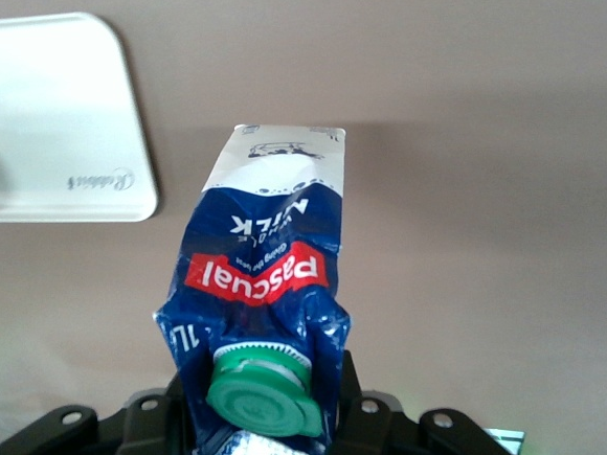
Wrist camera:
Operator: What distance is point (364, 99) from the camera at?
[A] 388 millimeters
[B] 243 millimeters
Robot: [A] 388 millimeters
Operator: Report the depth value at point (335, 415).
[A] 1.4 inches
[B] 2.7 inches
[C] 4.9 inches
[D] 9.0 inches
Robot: [C] 4.9 inches
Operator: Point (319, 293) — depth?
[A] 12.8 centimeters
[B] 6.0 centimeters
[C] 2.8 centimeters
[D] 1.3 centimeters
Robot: [A] 12.8 centimeters
